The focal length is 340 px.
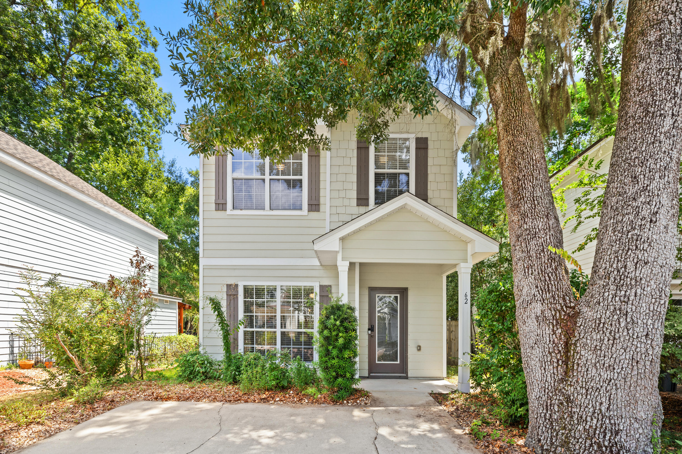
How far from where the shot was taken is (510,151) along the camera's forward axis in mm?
4430

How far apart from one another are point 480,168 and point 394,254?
3730mm

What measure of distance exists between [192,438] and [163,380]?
10.4ft

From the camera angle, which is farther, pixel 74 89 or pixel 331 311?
pixel 74 89

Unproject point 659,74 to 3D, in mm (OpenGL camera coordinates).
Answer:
(3244, 1555, -3480)

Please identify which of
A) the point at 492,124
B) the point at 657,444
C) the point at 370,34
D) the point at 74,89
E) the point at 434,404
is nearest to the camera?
the point at 657,444

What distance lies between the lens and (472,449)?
398 centimetres

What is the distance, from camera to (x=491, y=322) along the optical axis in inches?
194

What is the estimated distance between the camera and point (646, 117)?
349cm

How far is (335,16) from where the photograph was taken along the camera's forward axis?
545 centimetres

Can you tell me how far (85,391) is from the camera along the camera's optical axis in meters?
5.21

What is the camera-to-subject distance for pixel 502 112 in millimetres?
4539

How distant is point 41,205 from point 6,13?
986 cm

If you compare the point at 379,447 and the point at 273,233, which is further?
the point at 273,233

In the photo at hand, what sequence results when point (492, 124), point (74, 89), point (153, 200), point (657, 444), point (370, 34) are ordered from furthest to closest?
1. point (153, 200)
2. point (74, 89)
3. point (492, 124)
4. point (370, 34)
5. point (657, 444)

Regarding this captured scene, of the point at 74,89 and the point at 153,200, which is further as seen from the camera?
the point at 153,200

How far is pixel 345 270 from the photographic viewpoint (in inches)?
256

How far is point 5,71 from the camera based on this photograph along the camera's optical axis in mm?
13531

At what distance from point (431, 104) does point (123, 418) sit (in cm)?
632

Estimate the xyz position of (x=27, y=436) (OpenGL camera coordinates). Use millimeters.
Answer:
(-3776, -2525, -4113)

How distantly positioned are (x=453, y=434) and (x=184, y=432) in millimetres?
3451

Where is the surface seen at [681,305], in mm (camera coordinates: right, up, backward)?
(9304, -2147, -9336)

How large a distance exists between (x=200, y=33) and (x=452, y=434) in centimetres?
668
